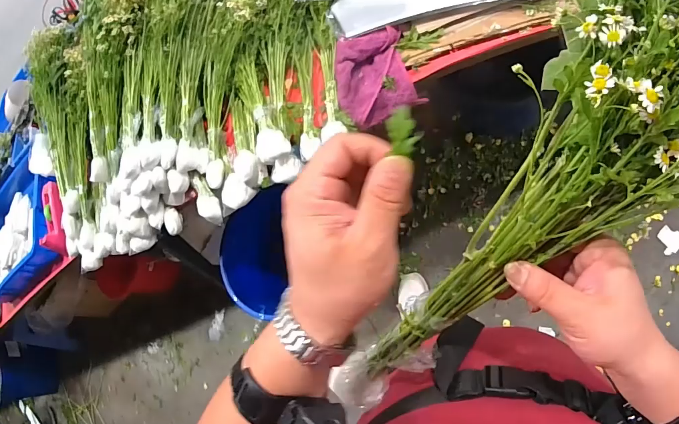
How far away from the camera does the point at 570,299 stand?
234 millimetres

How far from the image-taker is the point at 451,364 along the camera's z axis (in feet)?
1.092

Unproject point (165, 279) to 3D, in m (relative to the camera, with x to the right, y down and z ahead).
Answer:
(-0.789, 0.277, 1.702)

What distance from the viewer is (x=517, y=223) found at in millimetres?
249

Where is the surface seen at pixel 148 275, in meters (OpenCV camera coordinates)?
(-0.871, 0.258, 1.691)

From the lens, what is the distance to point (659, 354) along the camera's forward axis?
0.208 meters

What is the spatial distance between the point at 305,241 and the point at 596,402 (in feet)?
0.942

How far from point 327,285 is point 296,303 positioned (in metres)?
0.033

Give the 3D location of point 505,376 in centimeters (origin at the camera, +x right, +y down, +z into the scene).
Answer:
(13.4, 13.7, 30.2)

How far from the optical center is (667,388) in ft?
0.668

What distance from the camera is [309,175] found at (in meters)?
0.243

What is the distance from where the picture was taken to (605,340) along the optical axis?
0.219 meters

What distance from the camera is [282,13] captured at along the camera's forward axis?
0.847m

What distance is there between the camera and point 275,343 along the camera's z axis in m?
0.268
